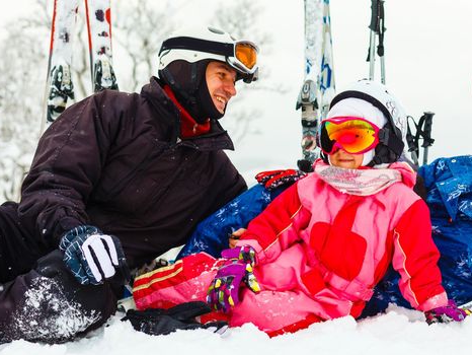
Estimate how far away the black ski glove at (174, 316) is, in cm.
202.1
